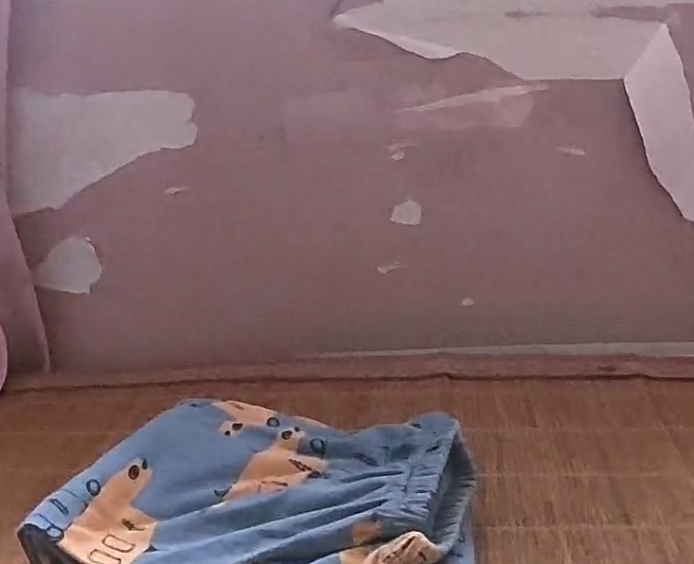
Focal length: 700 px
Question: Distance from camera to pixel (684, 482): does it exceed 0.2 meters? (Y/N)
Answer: Y

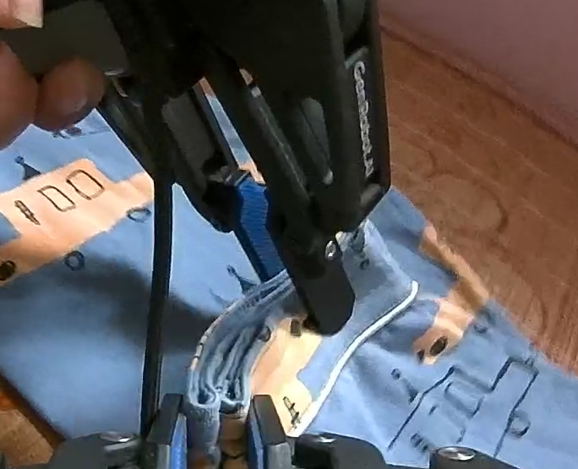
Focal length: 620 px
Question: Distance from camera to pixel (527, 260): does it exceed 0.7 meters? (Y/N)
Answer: N

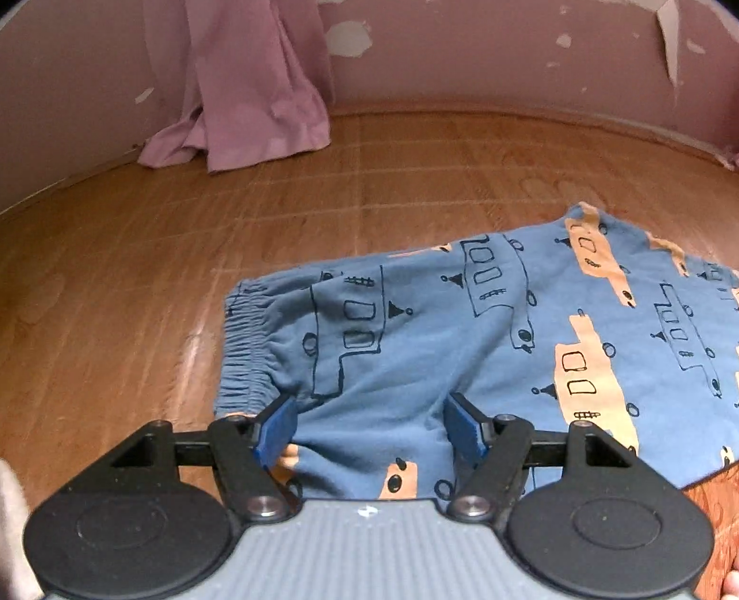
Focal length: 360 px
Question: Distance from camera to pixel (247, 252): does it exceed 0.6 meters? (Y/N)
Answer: N

